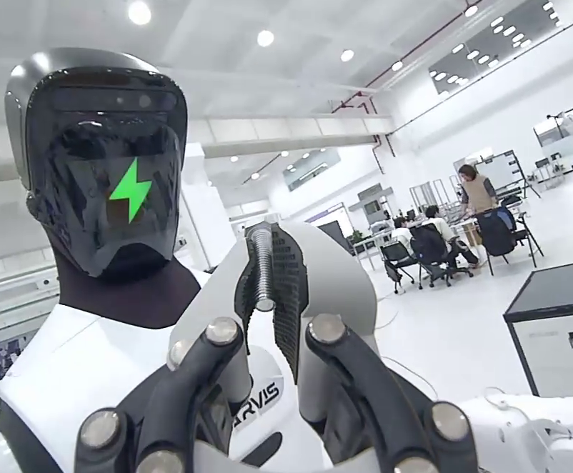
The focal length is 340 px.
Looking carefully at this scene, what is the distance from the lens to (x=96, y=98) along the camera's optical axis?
302 millimetres

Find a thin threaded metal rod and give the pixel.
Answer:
[260, 262]

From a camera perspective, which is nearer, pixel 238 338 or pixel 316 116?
pixel 238 338

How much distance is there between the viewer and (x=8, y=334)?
4838mm

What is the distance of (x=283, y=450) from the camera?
1.051ft

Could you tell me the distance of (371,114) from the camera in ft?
20.762

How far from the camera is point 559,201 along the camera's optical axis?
12.558 ft

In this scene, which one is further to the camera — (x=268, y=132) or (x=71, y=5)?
(x=268, y=132)

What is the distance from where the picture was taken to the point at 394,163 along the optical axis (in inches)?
243.61

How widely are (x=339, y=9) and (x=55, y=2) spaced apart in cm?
288.2

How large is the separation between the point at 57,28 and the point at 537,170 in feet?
18.351

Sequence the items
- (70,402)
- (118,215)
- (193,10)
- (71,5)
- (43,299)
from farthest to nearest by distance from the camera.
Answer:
1. (43,299)
2. (193,10)
3. (71,5)
4. (118,215)
5. (70,402)

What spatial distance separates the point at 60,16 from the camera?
2891 mm

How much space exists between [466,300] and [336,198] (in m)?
3.135

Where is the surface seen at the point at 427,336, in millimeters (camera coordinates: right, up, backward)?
(1268, -932, -3073)

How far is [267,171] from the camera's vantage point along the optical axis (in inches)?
251.78

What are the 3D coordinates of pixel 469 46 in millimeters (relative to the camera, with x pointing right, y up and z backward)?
(2871, 3020, -5335)

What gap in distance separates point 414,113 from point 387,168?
108.9 centimetres
